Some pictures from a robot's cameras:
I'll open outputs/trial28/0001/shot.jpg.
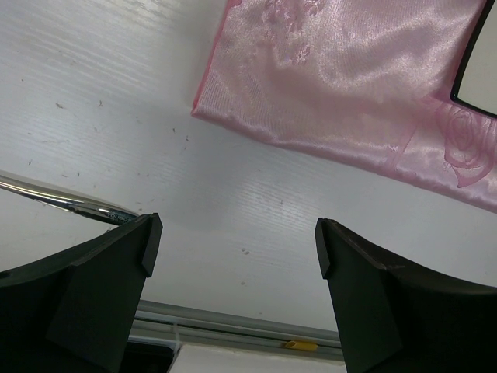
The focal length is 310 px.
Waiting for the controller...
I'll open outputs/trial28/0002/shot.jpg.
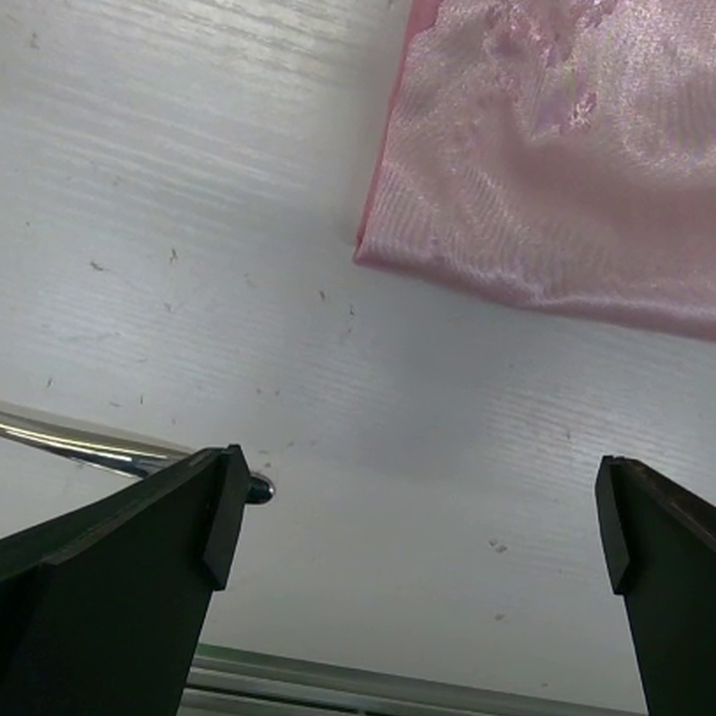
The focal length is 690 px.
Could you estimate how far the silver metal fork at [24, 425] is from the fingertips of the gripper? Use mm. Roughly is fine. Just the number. 183
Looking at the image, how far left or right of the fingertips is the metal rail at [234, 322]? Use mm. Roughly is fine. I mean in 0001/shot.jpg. left 10
